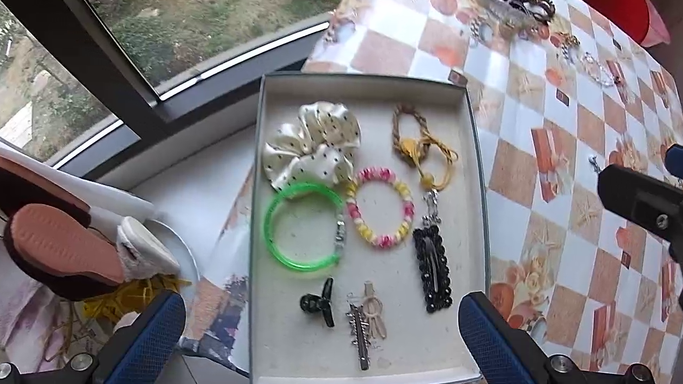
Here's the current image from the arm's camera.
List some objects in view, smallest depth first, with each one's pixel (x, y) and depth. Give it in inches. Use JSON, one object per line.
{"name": "black claw clip", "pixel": [312, 303], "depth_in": 10.8}
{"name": "silver hair clip", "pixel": [359, 326], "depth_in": 11.0}
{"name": "green bracelet", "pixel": [292, 191], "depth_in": 11.3}
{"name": "pink yellow beaded bracelet", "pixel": [382, 174], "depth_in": 12.1}
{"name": "silver hair clip", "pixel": [430, 197], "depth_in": 12.2}

